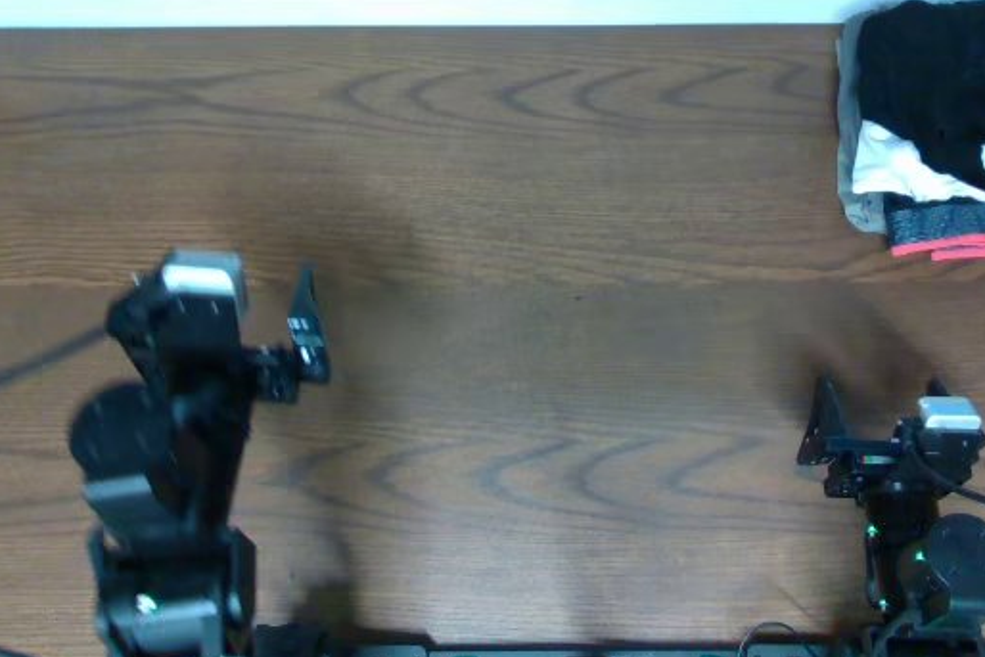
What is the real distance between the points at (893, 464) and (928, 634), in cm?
13.0
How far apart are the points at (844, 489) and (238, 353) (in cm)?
49.5
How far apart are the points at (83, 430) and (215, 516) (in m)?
0.101
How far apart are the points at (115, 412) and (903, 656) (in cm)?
55.7
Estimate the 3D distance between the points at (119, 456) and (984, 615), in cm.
55.1
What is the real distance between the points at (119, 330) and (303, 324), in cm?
12.5
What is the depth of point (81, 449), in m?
0.471
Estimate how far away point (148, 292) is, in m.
0.599
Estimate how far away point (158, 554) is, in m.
0.535
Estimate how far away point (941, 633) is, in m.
0.638
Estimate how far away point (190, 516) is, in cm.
50.1
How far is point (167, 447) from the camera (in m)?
0.477
